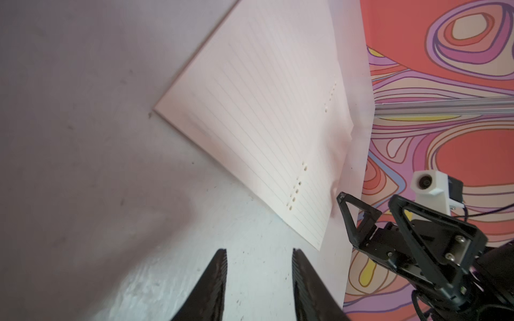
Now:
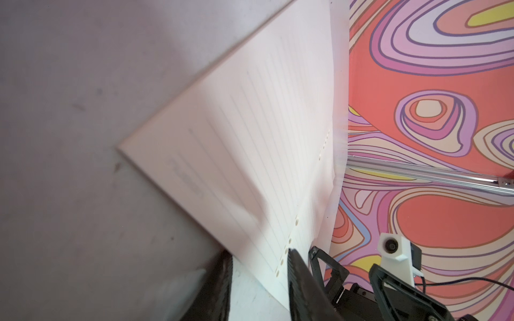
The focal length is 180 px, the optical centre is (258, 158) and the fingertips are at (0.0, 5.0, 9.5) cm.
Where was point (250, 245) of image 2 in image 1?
[253, 174]
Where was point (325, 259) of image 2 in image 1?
[353, 202]
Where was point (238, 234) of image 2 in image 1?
[243, 166]
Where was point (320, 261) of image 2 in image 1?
[349, 205]
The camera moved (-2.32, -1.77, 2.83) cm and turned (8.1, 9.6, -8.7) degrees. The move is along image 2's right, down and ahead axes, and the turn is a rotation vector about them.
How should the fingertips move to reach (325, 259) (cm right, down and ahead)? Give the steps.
Same point in image 1: (353, 202)
Lens distortion: small, but non-square pixels can throw off triangulation
Estimated depth ≈ 26.8 cm
Right of the camera ≈ 10.0 cm
Down from the camera ≈ 14.2 cm
From the fingertips = (right, down, depth) − fingertips = (10.0, 14.2, 26.8) − (0.0, 5.0, 9.5) = (10.0, 9.2, 17.3) cm
Between the fingers? no
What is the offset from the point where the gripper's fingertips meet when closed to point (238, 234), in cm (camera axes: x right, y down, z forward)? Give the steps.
Same point in image 1: (243, 166)
Lens distortion: small
Corrected for the turn = (243, 166) rotated by (-8.1, -9.6, 8.7) degrees = (208, 188)
Disparity in y = 188 − 234 = -46 px
Pixels from centre = 188 − 158 = 30 px
Depth = (focal length × move down − pixels from centre × move ahead) / disparity = (180 × (-1.77) − 30 × 2.83) / (-46) = (-318.6 − 84.9) / (-46) = -403.5 / (-46) = 8.8 cm
Right of the camera ≈ -0.9 cm
Down from the camera ≈ 3.5 cm
From the fingertips = (right, down, depth) − fingertips = (-0.9, 3.5, 8.8) − (0.0, 5.0, 9.5) = (-0.9, -1.5, -0.7) cm
Between the fingers? maybe
